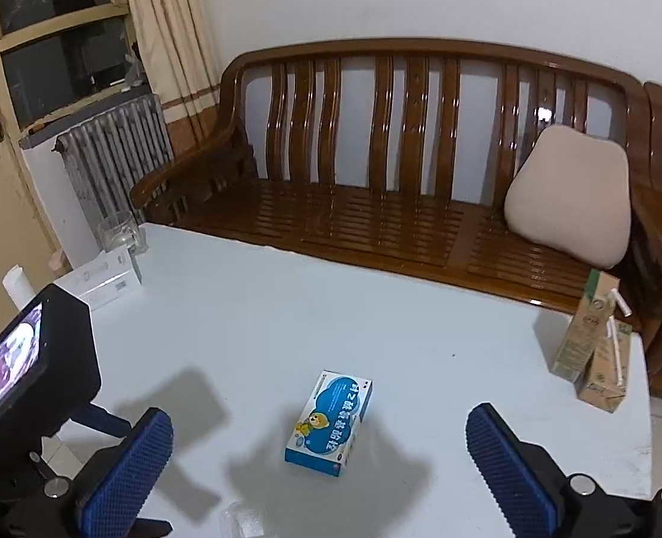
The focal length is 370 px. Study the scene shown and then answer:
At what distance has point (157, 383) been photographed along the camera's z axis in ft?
1.396

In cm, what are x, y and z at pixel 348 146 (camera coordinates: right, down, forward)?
(6.9, -48.4, 139.7)

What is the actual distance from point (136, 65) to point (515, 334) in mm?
1718

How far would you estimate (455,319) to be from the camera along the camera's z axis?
0.469 m

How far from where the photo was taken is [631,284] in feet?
2.480

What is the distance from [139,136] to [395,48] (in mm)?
980

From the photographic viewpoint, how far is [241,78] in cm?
138.5

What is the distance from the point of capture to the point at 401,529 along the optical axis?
26.2cm

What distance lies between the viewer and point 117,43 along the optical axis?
133.4cm

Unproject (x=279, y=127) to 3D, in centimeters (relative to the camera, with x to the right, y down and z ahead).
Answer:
(-21.3, -59.7, 145.6)

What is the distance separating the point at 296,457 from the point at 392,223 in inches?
36.48

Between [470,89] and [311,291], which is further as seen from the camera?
[470,89]

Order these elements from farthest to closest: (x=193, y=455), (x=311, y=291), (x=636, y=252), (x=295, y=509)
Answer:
(x=636, y=252) > (x=311, y=291) > (x=193, y=455) > (x=295, y=509)

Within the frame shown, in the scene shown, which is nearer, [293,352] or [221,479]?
[221,479]

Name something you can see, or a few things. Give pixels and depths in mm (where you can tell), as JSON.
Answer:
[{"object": "beige cushion", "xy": [570, 194], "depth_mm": 867}, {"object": "glass jar", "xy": [120, 233]}, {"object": "clear plastic blister tray", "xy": [248, 525]}, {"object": "wooden bench", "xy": [382, 212], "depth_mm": 1217}]

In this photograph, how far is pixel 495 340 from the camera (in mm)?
430

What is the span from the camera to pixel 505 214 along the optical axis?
3.376ft

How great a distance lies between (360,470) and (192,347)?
0.285 metres
